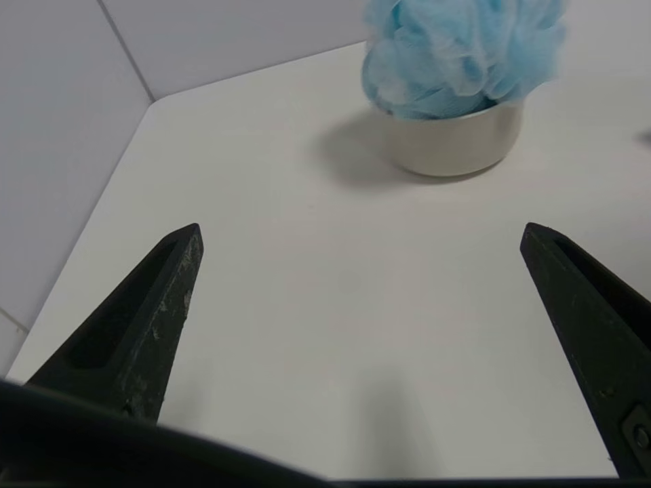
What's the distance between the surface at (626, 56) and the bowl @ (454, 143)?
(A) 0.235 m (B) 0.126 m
(A)
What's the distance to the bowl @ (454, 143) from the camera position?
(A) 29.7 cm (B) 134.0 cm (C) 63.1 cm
(A)
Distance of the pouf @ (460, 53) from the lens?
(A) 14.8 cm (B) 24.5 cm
(B)
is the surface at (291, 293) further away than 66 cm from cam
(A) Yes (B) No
(B)
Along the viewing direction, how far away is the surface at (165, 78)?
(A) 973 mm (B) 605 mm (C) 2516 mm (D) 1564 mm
(B)
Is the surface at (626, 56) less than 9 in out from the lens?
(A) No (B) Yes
(A)
